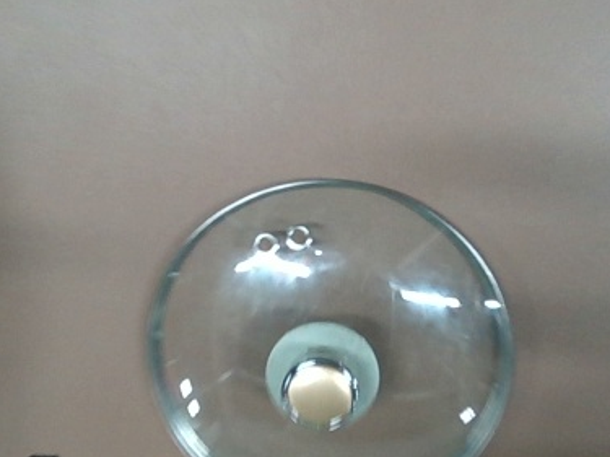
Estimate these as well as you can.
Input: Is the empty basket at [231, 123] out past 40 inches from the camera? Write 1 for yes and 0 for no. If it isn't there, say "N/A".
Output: N/A
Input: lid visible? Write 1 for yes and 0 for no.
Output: 1
